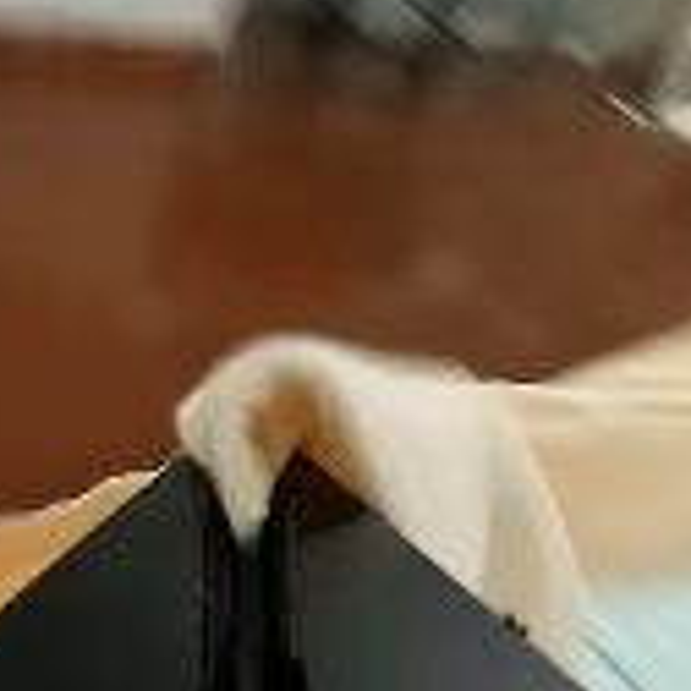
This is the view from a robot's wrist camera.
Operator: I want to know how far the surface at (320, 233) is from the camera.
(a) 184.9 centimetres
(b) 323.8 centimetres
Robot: b
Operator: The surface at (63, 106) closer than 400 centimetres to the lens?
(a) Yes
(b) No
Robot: a
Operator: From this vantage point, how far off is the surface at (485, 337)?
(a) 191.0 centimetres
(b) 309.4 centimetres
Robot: b
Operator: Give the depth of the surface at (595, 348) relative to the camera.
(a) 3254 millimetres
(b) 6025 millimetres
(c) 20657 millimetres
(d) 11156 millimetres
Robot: a
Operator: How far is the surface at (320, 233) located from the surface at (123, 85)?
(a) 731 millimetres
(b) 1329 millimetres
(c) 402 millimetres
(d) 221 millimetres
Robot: a
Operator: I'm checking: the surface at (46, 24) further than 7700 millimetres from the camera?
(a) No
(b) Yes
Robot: a
